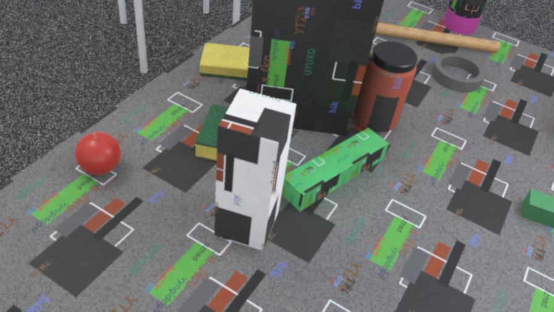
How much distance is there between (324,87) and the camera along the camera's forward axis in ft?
2.714

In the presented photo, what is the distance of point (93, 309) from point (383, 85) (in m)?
0.533

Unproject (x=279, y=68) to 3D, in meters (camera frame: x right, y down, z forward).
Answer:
(0.004, -0.136, 0.810)

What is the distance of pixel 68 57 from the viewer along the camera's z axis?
2.091 meters

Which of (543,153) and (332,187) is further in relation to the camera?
(543,153)

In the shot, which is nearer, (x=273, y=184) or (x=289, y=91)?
(x=273, y=184)

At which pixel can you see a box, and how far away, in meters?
(333,168), 0.782 meters

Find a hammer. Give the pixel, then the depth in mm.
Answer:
(438, 38), 1122 mm

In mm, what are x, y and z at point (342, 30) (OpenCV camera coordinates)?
(95, -182, 754)

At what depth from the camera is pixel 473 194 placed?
0.827 metres

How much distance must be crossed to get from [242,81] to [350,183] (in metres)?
0.301

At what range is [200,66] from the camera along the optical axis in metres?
0.957

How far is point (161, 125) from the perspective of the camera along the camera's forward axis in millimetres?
865

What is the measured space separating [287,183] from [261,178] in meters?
0.148

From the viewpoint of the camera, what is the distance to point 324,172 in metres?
0.774

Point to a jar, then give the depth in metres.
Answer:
[385, 86], 0.836 metres

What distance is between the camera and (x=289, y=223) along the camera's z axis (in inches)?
29.43

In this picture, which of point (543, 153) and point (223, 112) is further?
point (543, 153)

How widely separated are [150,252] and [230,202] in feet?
0.432

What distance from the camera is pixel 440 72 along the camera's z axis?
102.2cm
